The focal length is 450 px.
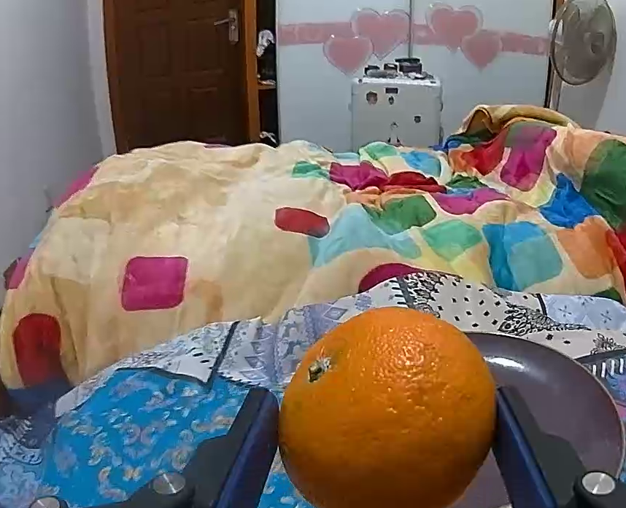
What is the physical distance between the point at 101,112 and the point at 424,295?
8.540 ft

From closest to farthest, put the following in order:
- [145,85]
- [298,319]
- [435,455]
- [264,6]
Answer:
1. [435,455]
2. [298,319]
3. [264,6]
4. [145,85]

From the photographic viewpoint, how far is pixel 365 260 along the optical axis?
0.513 metres

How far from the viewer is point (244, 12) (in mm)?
1762

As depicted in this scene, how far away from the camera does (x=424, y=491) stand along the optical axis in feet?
0.290

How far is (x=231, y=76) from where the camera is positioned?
241.4cm

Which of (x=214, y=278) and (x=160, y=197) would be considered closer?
(x=214, y=278)

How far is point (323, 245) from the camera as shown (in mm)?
583

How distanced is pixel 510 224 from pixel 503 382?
403 millimetres

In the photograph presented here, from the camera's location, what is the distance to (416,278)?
19.07 inches

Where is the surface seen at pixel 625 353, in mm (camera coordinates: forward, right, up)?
(310, 266, -84)

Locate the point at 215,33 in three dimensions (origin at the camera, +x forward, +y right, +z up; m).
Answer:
(2.302, -0.591, 1.245)

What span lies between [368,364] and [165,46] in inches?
105.66

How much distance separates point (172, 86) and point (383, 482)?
2.693 m

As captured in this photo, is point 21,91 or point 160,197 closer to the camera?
point 160,197

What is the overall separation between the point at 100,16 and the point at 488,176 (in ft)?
7.928

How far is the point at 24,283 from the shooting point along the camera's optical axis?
1.908 ft

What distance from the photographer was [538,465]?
74mm

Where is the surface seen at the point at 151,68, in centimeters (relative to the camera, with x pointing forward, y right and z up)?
(236.3, -97.9, 108.6)

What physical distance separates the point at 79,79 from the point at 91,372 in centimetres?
223.6

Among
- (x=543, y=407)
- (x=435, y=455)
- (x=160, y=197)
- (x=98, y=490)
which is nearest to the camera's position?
(x=435, y=455)

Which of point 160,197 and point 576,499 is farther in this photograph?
point 160,197

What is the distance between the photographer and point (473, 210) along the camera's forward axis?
27.29 inches
